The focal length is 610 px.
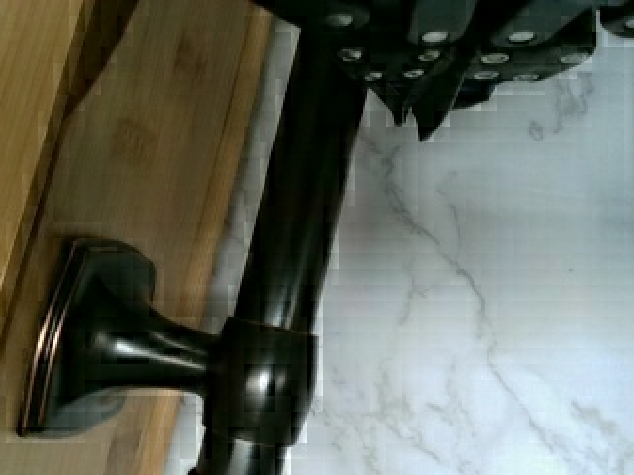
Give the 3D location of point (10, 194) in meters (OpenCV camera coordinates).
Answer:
(-0.058, -0.008, 0.114)

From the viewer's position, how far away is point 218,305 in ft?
0.714

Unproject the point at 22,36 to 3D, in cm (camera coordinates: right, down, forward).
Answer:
(-5.8, -4.0, 11.8)

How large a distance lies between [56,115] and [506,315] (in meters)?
0.166

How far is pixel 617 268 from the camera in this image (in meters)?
0.219

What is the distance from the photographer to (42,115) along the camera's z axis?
0.380 ft

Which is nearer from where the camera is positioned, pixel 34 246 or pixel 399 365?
pixel 34 246

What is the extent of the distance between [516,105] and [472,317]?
0.081 metres

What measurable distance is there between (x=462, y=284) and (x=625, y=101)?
0.089 metres

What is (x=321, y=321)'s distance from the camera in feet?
0.750

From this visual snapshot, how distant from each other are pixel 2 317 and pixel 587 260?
7.42 inches

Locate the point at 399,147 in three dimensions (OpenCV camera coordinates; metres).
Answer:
(0.031, -0.034, 0.235)

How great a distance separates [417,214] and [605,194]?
6.6 cm

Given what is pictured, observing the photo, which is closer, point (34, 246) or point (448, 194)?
point (34, 246)

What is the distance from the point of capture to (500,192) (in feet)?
0.750

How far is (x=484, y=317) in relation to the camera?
22.2 cm

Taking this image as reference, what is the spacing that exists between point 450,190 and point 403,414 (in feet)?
0.274

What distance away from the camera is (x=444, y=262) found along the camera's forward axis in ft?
0.746

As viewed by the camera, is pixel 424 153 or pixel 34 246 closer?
pixel 34 246

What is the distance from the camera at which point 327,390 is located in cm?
22.4

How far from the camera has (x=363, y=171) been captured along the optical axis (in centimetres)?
23.5
